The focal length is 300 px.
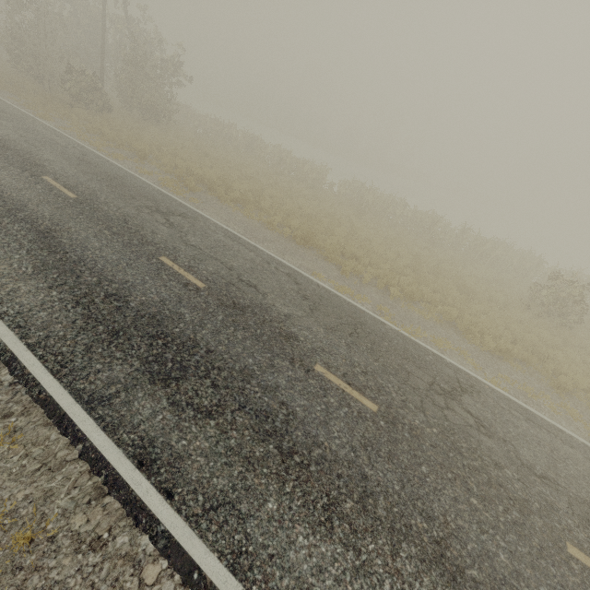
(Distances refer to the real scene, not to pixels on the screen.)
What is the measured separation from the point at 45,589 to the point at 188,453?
5.79ft

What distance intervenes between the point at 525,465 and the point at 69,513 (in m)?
7.77

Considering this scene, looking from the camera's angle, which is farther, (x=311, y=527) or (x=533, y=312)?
(x=533, y=312)

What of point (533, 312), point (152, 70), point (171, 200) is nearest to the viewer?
point (171, 200)

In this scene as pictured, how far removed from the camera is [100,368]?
4949 millimetres

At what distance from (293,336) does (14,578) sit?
17.2ft

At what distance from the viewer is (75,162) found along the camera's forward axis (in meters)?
11.7

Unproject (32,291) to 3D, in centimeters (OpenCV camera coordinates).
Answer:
(-518, -6, 583)

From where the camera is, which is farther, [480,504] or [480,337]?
[480,337]

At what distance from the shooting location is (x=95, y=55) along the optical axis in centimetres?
2422

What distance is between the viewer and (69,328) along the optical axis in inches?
212

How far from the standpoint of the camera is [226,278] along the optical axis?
26.8ft

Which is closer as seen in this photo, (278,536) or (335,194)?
(278,536)

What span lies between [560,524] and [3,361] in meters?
9.68

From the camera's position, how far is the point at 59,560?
10.5 feet

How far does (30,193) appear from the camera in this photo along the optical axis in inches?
344

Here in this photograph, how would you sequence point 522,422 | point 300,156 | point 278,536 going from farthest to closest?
point 300,156
point 522,422
point 278,536

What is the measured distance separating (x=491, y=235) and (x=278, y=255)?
3251 centimetres

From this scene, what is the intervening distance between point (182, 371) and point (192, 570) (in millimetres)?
2787

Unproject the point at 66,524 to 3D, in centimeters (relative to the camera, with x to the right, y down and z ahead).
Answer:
(-266, 267, 344)

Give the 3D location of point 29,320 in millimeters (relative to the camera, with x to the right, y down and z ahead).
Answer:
(-4783, 456, 5305)
